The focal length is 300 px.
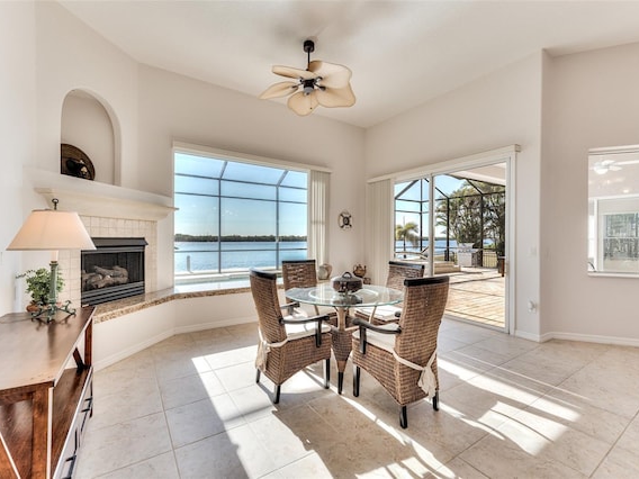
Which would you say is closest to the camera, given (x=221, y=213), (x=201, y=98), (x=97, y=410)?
(x=97, y=410)

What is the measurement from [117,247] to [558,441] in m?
4.26

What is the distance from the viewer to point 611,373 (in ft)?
9.42

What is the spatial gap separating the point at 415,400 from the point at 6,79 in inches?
146

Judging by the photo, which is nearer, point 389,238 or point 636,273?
point 636,273

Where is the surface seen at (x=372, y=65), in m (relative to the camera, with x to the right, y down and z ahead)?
(0.70, -2.31, 3.95)

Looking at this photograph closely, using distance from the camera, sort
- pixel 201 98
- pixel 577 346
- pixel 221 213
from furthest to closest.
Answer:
pixel 221 213 → pixel 201 98 → pixel 577 346

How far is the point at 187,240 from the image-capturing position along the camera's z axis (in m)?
5.87

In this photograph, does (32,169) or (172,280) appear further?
(172,280)

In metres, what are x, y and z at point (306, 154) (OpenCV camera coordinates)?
(-0.24, -1.54, 5.33)

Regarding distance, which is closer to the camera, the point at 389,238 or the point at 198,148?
the point at 198,148

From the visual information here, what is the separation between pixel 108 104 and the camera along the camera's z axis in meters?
3.40

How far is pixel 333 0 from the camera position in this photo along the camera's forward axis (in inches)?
111

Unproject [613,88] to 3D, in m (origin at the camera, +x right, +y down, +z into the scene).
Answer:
(3.56, -1.84, 3.70)

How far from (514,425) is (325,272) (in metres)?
3.30

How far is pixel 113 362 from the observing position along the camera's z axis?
291 cm

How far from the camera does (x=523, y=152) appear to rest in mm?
3847

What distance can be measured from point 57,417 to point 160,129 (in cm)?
353

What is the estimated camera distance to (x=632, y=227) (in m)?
3.82

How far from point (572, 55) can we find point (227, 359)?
18.2 ft

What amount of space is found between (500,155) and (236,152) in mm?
3695

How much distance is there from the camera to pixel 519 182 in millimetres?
3899

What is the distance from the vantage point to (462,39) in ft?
11.4
